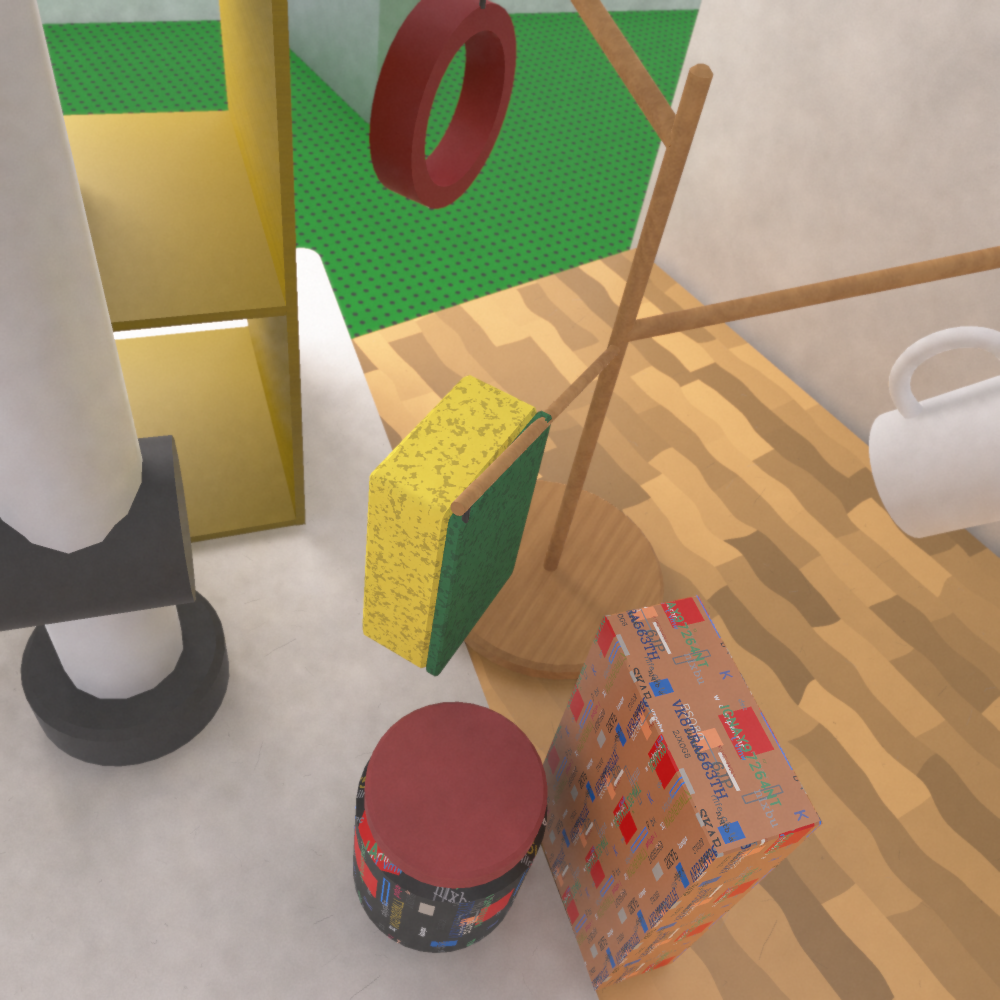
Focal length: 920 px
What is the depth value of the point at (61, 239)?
The depth is 0.263 metres.
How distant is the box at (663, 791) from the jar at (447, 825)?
Close to 0.091 metres.
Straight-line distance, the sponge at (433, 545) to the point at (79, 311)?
approx 0.136 metres
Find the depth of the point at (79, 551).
I'd estimate 0.349 metres.
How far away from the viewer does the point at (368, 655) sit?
It's roughly 0.508 metres from the lens.
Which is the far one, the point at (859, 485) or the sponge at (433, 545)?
The more distant is the point at (859, 485).
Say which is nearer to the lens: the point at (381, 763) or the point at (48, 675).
Should be the point at (381, 763).
